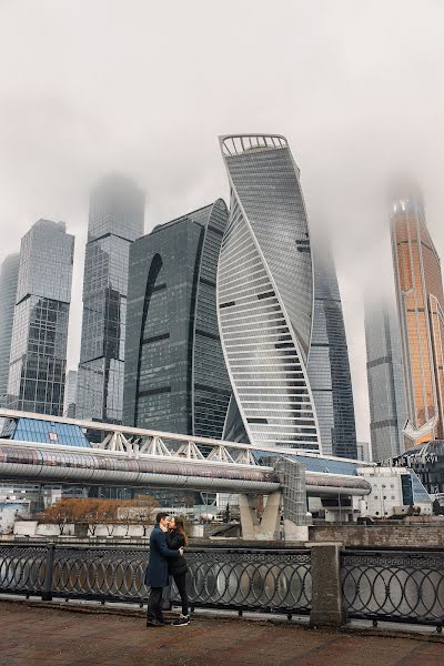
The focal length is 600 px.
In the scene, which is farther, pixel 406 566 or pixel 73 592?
pixel 73 592

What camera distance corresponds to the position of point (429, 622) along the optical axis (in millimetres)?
11078

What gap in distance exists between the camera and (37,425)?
254 feet

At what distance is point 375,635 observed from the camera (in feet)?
35.4

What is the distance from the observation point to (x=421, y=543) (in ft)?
232

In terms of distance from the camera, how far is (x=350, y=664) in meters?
8.86

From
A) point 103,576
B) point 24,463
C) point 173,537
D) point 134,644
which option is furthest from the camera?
point 24,463

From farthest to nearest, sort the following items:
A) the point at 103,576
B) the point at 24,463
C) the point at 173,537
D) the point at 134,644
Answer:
the point at 24,463, the point at 103,576, the point at 173,537, the point at 134,644

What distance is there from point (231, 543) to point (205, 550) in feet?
163

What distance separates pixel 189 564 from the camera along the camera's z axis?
1436 cm

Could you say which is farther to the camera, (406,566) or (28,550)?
(28,550)

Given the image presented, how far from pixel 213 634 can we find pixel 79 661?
2.91 meters

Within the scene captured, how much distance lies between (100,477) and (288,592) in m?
64.3

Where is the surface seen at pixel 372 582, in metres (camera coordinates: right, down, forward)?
(3.12, 5.18, 12.40)

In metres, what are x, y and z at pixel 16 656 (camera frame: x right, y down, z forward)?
(-3.30, 5.19, 9.58)

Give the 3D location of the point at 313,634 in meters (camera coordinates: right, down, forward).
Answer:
(1.70, 5.58, 11.06)

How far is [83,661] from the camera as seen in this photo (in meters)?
9.27

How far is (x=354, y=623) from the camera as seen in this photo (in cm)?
1186

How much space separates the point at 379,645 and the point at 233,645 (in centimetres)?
247

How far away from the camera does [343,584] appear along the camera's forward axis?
1199cm

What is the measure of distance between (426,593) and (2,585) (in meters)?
28.9

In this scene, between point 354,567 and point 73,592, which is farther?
point 73,592

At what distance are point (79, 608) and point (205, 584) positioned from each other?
308 cm
